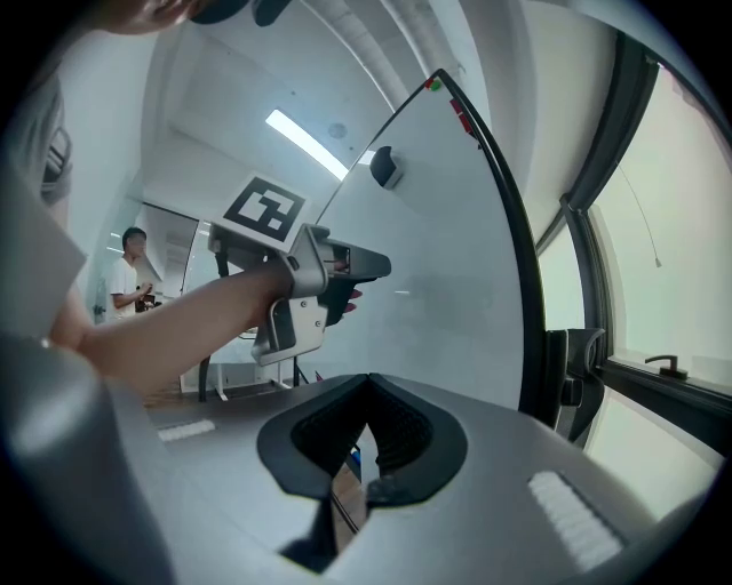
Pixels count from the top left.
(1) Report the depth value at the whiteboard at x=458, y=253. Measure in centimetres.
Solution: 20.7 centimetres.
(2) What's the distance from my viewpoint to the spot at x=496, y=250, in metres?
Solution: 0.163 metres.
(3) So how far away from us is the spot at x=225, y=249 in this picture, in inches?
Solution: 5.3 inches.
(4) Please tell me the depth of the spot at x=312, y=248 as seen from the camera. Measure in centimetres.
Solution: 14.3 centimetres.
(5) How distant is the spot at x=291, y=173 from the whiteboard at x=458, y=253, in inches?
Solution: 121.8 inches.
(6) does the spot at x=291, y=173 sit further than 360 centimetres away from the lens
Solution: No.
